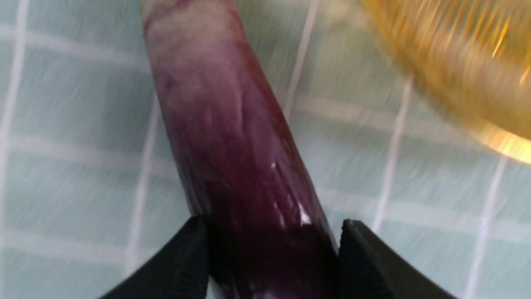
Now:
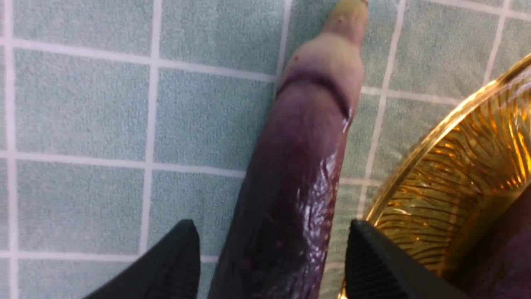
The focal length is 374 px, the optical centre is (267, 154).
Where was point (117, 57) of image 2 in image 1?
out of view
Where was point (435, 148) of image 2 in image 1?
out of view
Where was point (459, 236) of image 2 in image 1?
out of view
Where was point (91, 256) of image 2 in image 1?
out of view
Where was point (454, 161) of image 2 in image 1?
out of view
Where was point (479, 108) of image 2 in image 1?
out of view
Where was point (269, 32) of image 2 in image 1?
out of view
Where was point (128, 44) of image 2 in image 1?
out of view
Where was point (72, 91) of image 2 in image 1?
out of view
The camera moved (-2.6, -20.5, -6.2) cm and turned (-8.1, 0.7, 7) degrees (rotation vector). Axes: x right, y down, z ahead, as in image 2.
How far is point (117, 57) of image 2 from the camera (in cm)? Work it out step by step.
Same point in image 1: out of view, so can't triangulate
Depth: about 13.4 cm
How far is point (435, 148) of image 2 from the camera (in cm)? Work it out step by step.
Same point in image 1: out of view, so can't triangulate
Depth: about 16.4 cm
